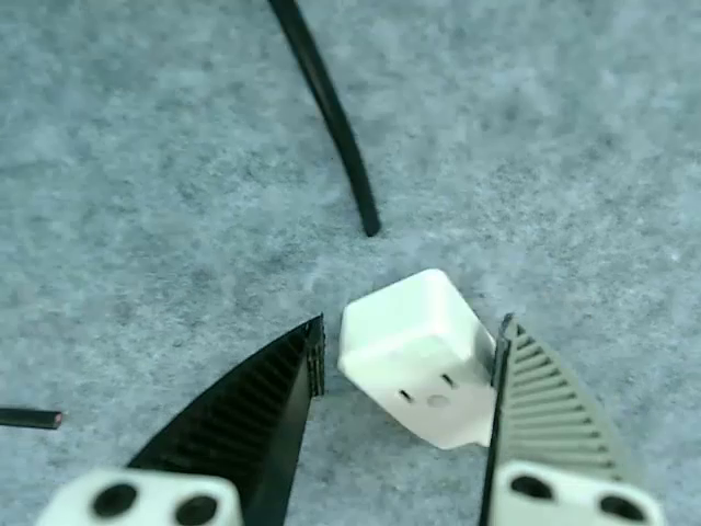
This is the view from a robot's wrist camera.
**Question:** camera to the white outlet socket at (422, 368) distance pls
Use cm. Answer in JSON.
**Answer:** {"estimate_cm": 11.5}

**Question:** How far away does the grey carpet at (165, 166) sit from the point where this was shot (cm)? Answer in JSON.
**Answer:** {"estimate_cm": 11.9}

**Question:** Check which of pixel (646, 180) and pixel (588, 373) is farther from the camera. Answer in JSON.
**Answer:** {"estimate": "pixel (588, 373)"}

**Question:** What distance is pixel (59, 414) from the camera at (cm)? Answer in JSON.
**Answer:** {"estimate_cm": 14.8}

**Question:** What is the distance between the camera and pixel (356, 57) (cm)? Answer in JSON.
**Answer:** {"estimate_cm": 10.8}

